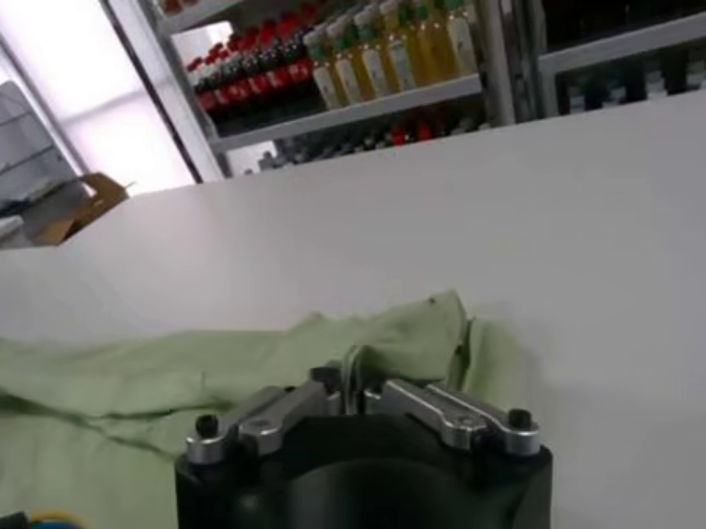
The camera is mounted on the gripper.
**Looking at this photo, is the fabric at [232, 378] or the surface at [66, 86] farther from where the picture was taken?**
the surface at [66, 86]

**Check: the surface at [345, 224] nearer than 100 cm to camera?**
yes

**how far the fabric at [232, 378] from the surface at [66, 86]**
297.7 cm

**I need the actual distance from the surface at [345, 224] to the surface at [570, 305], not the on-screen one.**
25.4 cm

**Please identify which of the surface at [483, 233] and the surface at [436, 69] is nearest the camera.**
the surface at [483, 233]

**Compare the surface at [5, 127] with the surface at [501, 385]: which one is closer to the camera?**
the surface at [501, 385]

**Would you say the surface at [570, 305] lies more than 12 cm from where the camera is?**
yes

